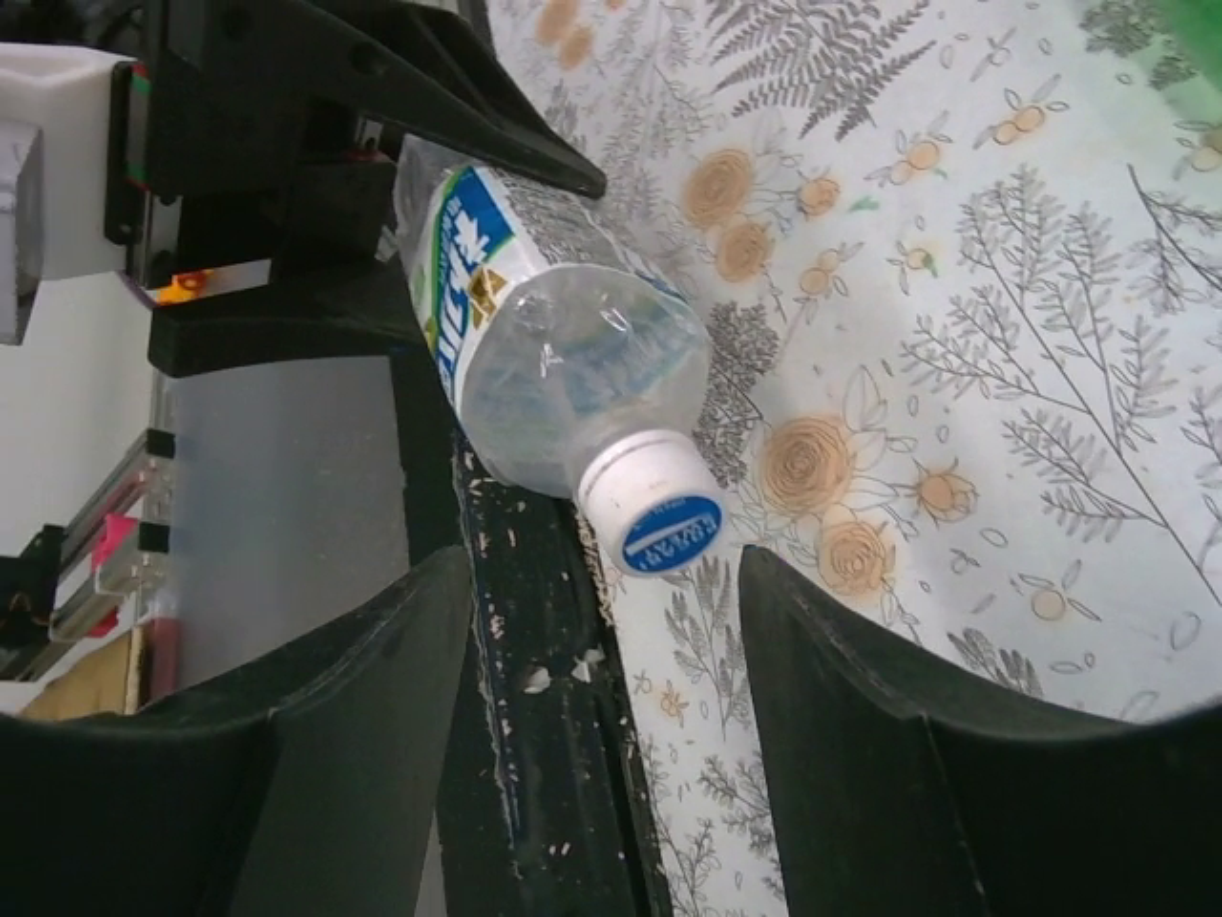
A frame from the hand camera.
Q1. Would the gripper need to open wider for the bottle near <569, 354> than for the white cap near <646, 495>?
A1. Yes.

Q2. Suppose the wrist-camera picture is spun 180 degrees. Of the bottle near <569, 354> or the white cap near <646, 495>, which ends up closer to the image's bottom?
A2. The bottle.

